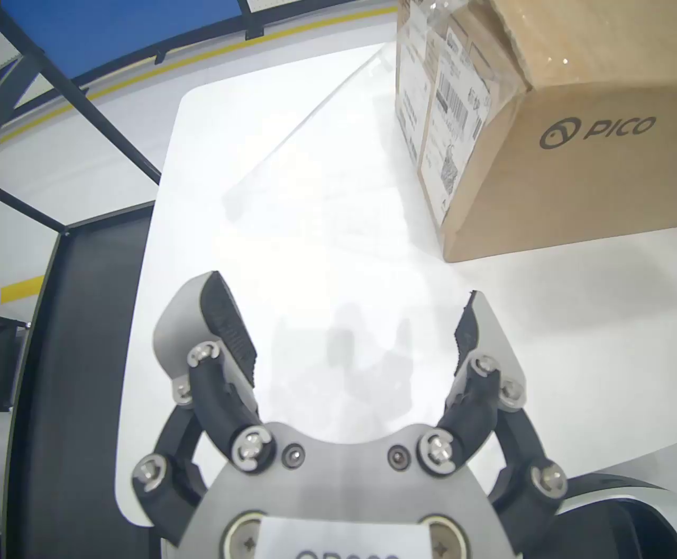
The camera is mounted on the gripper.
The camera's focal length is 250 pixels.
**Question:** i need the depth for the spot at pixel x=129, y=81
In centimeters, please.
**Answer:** I'd say 160.1cm.

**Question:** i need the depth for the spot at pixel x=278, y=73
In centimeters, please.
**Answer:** I'd say 40.4cm.

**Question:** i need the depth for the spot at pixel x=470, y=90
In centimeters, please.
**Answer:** I'd say 14.0cm.

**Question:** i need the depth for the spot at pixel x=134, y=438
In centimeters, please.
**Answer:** I'd say 21.8cm.

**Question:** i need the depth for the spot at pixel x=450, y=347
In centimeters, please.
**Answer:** I'd say 21.5cm.

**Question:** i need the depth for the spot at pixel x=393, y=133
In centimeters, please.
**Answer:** I'd say 31.7cm.

